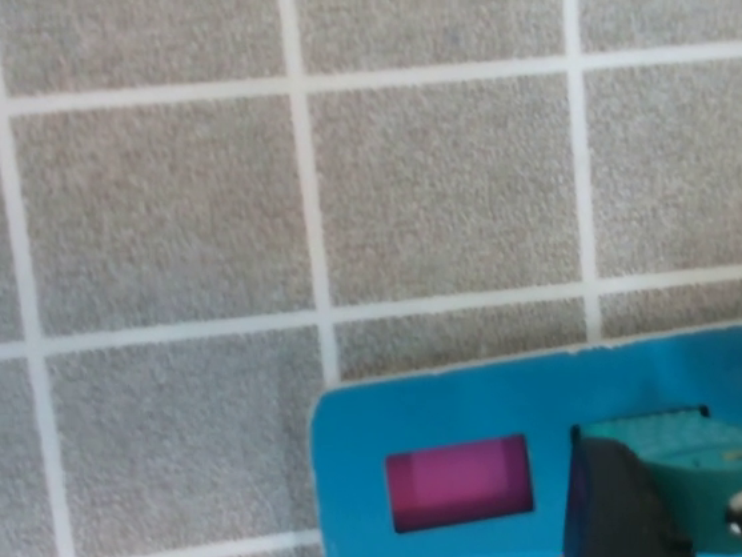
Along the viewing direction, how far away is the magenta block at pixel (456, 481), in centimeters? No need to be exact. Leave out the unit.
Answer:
14
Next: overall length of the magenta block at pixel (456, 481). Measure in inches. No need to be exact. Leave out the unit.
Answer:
1
